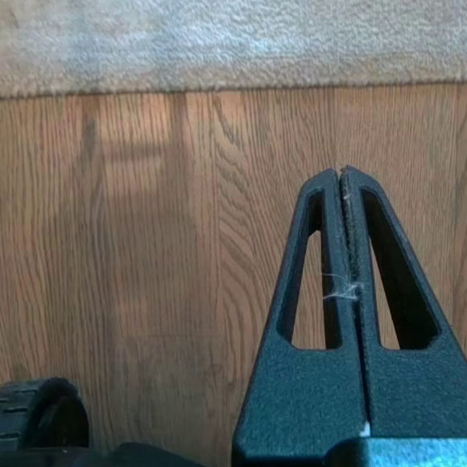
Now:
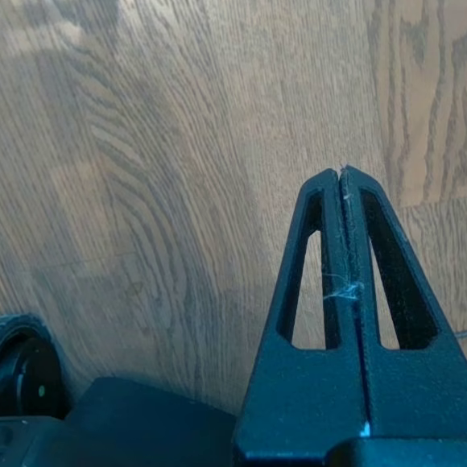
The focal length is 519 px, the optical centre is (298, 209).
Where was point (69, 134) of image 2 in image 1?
[200, 225]
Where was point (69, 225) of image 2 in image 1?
[174, 301]
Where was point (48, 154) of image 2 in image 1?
[177, 238]
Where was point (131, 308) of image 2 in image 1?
[205, 388]
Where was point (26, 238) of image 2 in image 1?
[133, 306]
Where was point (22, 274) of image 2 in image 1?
[117, 339]
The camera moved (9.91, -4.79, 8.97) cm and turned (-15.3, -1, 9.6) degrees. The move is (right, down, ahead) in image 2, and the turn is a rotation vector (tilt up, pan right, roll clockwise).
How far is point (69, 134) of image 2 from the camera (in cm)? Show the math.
Match in image 1: (200, 225)
Lens distortion: small
With the camera's turn undone = (200, 225) rotated by (15.3, 1, -9.6) degrees = (199, 101)
Shift in x = 199 - 69 = 130 px
Pixels from centre = 199 - 298 = -99 px
Depth = (focal length * move right - pixels from centre * move ahead) / shift = (519 * 9.91 - (-99) * 8.97) / 130 = (5143.29 - (-888.03)) / 130 = 6031.32 / 130 = 46.4 cm
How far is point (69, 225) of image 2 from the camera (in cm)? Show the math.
Match in image 1: (174, 301)
Lens distortion: small
With the camera's turn undone = (174, 301) rotated by (15.3, 1, -9.6) degrees = (191, 180)
Shift in x = 191 - 69 = 122 px
Pixels from centre = 191 - 298 = -107 px
Depth = (focal length * move right - pixels from centre * move ahead) / shift = (519 * 9.91 - (-107) * 8.97) / 122 = (5143.29 - (-959.79)) / 122 = 6103.08 / 122 = 50.0 cm
